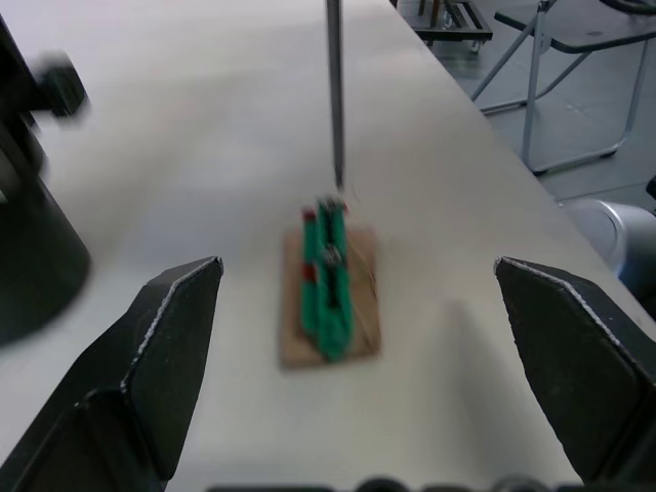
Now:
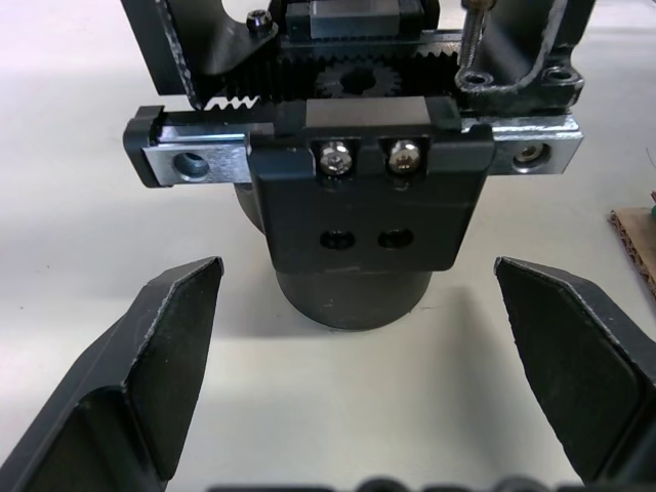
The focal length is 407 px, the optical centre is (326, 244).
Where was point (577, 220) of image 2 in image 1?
[251, 243]
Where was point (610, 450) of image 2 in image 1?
on the gripper
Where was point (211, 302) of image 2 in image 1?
on the gripper
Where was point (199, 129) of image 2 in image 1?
out of view
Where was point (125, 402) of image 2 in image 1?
on the gripper
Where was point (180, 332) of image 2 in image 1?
on the gripper
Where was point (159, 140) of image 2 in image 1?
out of view
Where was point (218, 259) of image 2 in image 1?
on the gripper
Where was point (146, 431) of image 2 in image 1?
on the gripper
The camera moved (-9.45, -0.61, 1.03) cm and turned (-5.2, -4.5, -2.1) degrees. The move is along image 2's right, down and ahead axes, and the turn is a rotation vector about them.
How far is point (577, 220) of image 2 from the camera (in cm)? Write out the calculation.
In image 1: (251, 243)
Lens distortion: small
Corrected for the turn = (251, 243) rotated by (5.2, 4.5, 2.1) degrees = (284, 204)
Shift in x = 284 − 577 = -293 px
Pixels from centre = 284 − 326 = -42 px
Depth = (focal length × move right − pixels from centre × move ahead) / shift = (407 × (-9.45) − (-42) × 1.03) / (-293) = (-3846.15 − (-43.26)) / (-293) = -3802.89 / (-293) = 13.0 cm
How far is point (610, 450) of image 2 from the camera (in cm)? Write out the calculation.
In image 1: it moves with the camera, so can't triangulate
Depth by eye ≈ 6.2 cm
